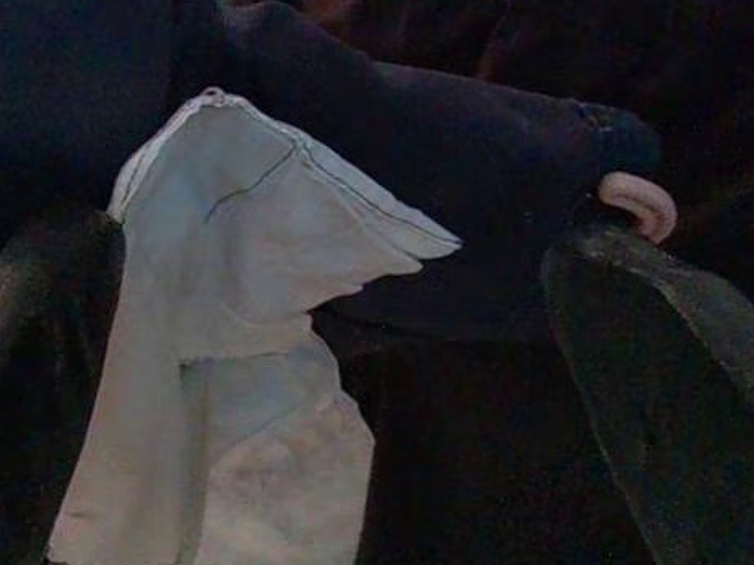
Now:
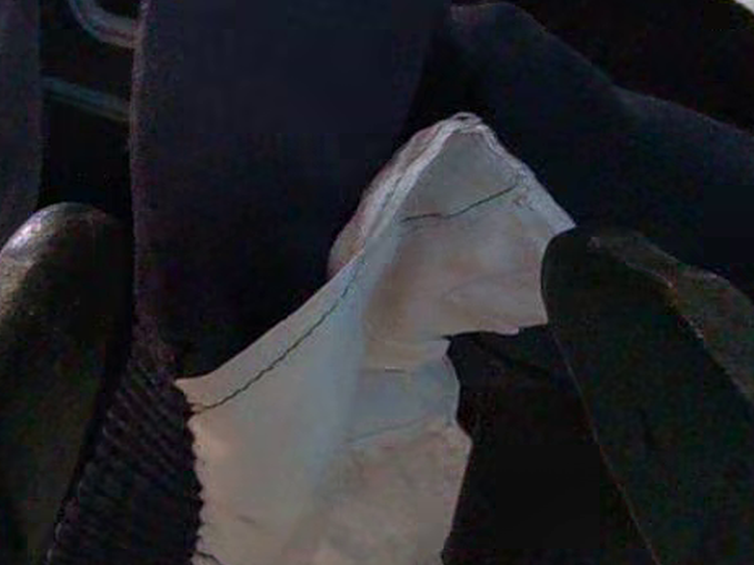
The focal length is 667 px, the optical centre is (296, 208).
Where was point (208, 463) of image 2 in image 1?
out of view
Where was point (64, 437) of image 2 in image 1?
on the gripper
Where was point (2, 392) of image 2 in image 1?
on the gripper
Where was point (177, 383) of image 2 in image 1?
out of view
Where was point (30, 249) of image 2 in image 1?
on the gripper
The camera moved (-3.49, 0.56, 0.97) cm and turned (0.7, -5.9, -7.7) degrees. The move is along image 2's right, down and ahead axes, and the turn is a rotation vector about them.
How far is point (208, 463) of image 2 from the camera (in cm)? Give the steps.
Match in image 1: out of view, so can't triangulate
Estimated depth ≈ 11.5 cm
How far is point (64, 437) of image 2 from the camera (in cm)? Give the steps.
Match in image 1: it moves with the camera, so can't triangulate
Estimated depth ≈ 7.7 cm
